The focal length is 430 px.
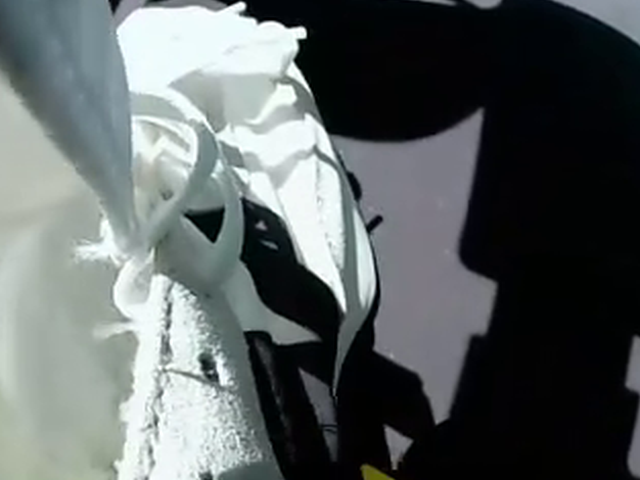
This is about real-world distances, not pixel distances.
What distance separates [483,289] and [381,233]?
44mm

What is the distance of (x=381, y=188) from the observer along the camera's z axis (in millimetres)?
170

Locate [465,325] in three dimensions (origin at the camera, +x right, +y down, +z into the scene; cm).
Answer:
(5.3, 3.0, 14.9)

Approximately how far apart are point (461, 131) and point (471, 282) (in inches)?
2.69

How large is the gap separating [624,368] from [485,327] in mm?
65

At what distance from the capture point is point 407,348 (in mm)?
148

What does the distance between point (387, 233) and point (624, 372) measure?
113mm

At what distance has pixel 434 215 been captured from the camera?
165mm

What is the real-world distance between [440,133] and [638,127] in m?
0.113

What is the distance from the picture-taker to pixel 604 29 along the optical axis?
0.662 feet

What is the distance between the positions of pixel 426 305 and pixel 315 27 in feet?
0.503

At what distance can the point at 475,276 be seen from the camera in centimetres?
15.5

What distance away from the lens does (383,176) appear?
6.79 inches

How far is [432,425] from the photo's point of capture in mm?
137

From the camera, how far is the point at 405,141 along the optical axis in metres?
0.178

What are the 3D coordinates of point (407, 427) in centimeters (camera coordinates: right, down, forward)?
(3.1, 6.5, 13.8)

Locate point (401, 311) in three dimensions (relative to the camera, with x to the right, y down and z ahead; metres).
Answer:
(0.030, 0.026, 0.153)

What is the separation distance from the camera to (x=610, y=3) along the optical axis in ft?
0.697
